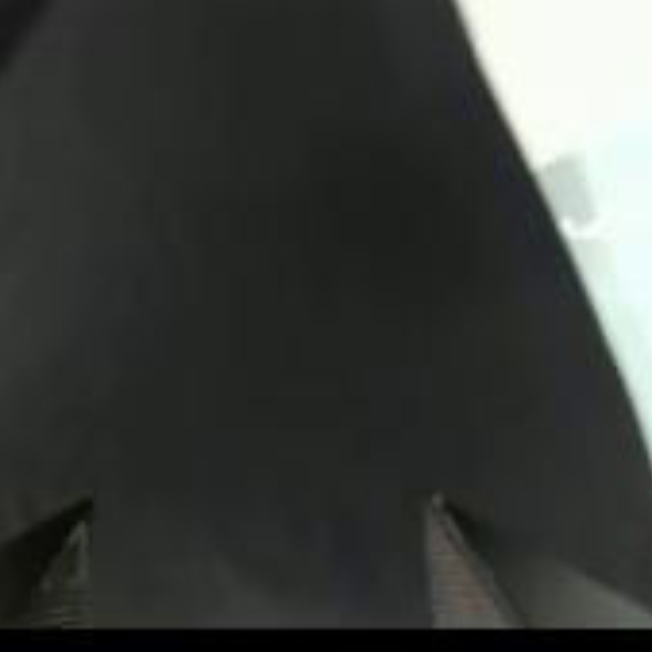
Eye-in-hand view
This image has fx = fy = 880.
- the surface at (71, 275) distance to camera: 33 centimetres.
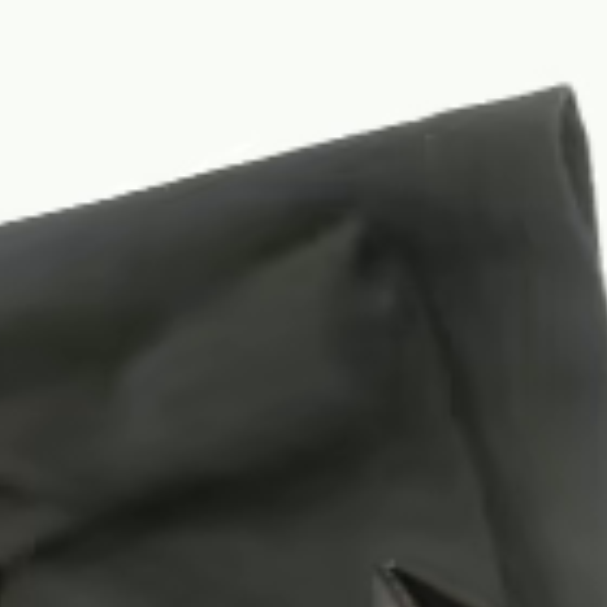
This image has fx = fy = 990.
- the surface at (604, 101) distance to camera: 17 centimetres.
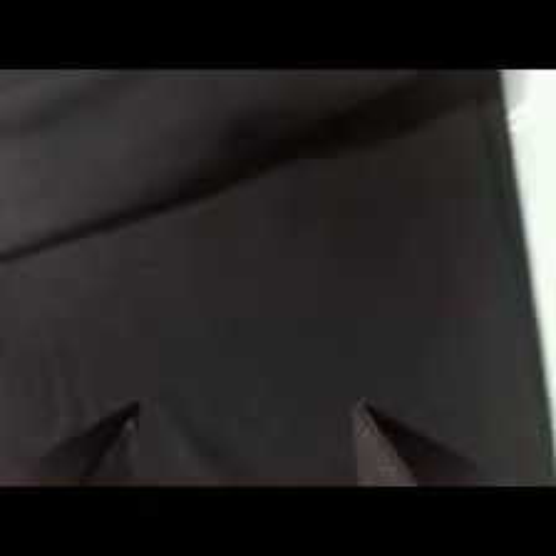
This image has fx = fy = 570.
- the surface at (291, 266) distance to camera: 28 centimetres.
